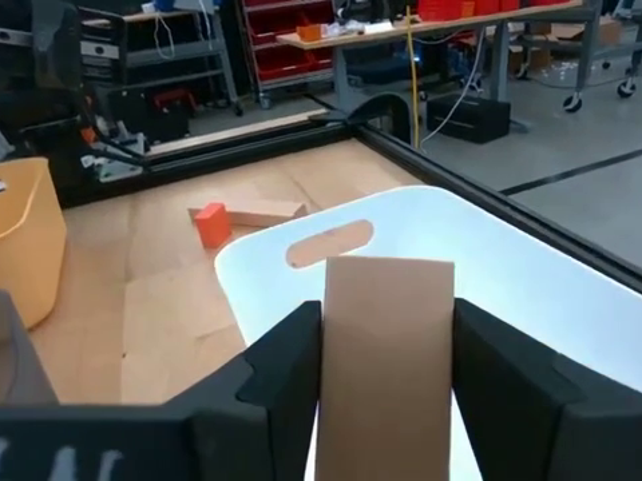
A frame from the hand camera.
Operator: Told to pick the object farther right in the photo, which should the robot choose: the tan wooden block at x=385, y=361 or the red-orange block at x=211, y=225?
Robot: the tan wooden block
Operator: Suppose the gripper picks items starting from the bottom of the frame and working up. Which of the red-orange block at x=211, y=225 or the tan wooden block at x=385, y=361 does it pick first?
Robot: the tan wooden block
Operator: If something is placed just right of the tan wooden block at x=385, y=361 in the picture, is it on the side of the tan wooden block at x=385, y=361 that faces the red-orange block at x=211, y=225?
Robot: no
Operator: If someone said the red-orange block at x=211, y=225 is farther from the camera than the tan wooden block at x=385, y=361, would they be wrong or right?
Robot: right
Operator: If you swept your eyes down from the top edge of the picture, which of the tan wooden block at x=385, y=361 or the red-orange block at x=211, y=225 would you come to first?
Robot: the red-orange block
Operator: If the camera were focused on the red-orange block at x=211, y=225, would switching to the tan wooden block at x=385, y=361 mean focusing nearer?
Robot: yes
